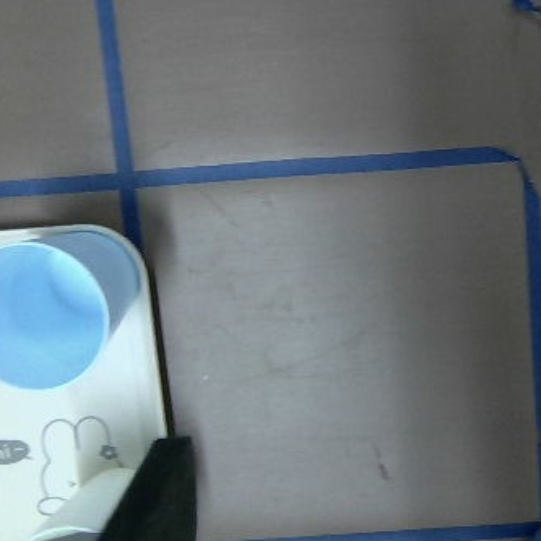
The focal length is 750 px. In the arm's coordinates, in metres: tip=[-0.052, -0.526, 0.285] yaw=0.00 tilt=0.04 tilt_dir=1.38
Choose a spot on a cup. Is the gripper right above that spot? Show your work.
Cup: at (41, 304)
Spot straight below the gripper: (394, 240)
Gap right in the image: about -0.207 m
Gap up in the image: about -0.031 m
Image right, in the arm's axes = (cos(yaw), sin(yaw)) = (cos(0.00), sin(0.00)) = (1.000, 0.000)
Image up, in the arm's axes = (-sin(yaw), cos(yaw)) = (0.000, 1.000)
Move = gap right * image right + gap up * image up = -0.207 * (1.000, 0.000) + (-0.031) * (0.000, 1.000) = (-0.207, -0.031) m
Target = tip + move = (-0.052, -0.526) + (-0.207, -0.031) = (-0.259, -0.557) m
Length of the move = sqrt((-0.207)^2 + (-0.031)^2) = 0.209 m
Lined up (within 0.02 m)? 0.209 >= 0.02, so no
